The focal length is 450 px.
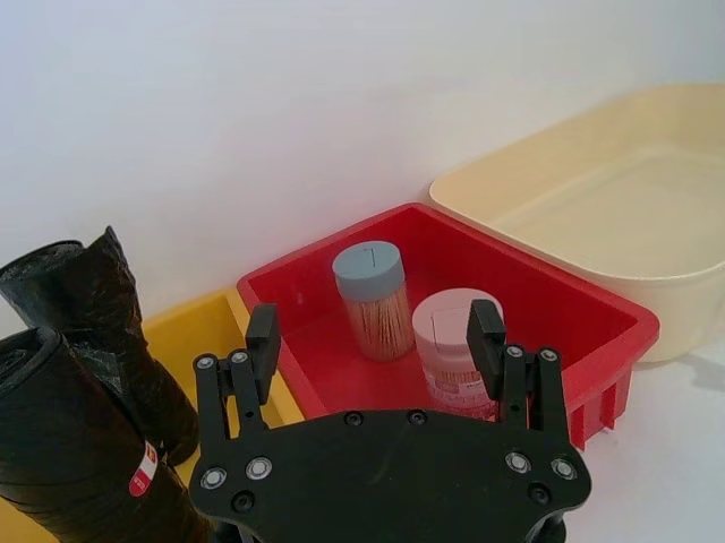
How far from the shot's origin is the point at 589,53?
1.521ft

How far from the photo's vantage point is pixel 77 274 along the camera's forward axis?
0.23m

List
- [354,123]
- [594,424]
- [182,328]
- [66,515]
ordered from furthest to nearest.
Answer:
[354,123] > [182,328] > [594,424] > [66,515]

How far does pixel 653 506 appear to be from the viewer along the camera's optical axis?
222mm

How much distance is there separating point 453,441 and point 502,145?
1.352 ft

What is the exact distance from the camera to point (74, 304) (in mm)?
232

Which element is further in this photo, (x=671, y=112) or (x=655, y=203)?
(x=671, y=112)

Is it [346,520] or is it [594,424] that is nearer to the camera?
[346,520]

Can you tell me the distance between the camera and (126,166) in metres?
0.32

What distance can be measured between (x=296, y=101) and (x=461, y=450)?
316 millimetres

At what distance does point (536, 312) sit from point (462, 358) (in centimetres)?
9.5

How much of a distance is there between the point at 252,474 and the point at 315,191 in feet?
1.03

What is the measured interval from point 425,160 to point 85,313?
1.010 ft

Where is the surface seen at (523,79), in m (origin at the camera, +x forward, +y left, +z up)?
(0.440, -0.159, 0.195)

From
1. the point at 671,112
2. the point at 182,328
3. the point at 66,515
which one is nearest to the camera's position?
the point at 66,515

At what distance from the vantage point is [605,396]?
0.24 meters

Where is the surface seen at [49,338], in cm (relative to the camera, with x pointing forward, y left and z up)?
(16.1, 11.5, -2.3)

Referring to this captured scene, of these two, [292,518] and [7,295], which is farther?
[7,295]

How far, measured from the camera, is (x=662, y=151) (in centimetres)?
52.6

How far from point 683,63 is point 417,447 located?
2.106 ft

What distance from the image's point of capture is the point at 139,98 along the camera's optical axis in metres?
0.30

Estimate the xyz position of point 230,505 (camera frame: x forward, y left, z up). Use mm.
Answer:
(92, 27, -47)

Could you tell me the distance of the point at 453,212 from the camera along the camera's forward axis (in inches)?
14.47
